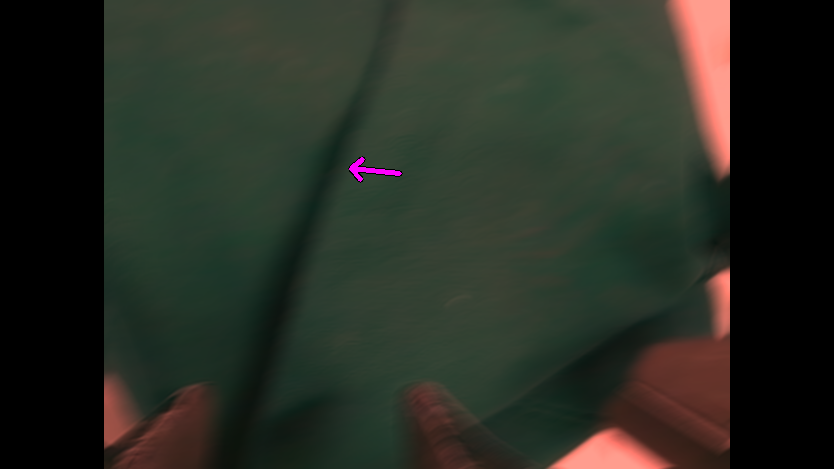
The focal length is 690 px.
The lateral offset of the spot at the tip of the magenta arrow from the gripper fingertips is 1 centimetre to the right.
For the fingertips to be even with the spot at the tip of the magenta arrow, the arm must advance 6 centimetres.
